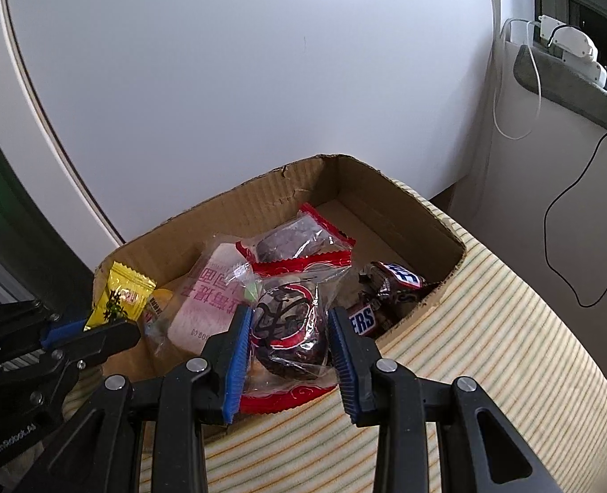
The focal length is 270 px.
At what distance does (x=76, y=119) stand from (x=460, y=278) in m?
0.333

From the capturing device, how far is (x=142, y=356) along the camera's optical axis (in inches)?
7.29

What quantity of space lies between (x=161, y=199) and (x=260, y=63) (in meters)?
0.137

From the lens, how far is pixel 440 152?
40.1cm

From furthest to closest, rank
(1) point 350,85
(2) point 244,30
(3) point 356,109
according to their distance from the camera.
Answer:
(3) point 356,109 > (1) point 350,85 > (2) point 244,30

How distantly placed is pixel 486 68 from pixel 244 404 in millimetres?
570

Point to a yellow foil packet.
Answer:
[124,294]

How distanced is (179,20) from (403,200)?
0.219m

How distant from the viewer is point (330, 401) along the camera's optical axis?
0.169m

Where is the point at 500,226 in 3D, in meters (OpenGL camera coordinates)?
(0.423, 0.042, -0.475)

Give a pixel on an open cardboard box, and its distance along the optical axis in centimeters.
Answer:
[402, 212], 22.0 centimeters

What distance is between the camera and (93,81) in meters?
0.116

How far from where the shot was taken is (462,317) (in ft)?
0.646

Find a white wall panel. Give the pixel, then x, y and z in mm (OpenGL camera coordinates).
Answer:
[242, 74], at (-45, 132, -178)

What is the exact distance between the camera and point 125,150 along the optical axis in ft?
0.531

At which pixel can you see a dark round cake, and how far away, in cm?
(291, 332), 10.2 cm

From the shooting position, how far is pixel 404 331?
0.197 m

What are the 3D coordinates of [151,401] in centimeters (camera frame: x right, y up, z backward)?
(-4.3, -4.5, -6.1)

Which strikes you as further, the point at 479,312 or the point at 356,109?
the point at 356,109

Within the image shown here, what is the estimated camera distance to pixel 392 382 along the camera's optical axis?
70mm

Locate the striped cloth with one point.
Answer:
(486, 341)

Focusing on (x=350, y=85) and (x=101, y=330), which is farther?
(x=350, y=85)
